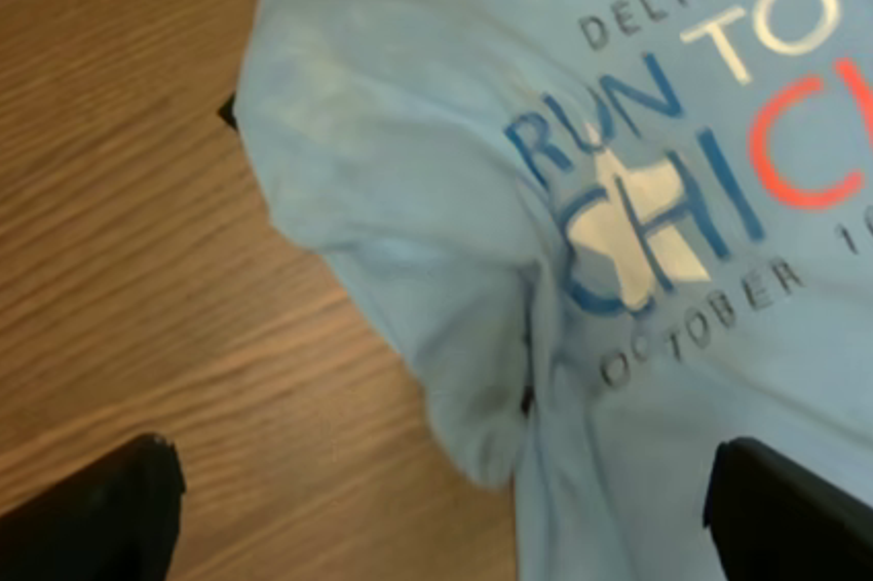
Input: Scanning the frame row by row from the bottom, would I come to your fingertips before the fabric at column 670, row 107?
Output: Yes.
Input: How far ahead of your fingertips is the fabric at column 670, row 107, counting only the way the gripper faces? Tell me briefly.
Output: 22.4 centimeters forward.
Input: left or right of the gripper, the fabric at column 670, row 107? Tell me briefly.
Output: Confirmed: right.
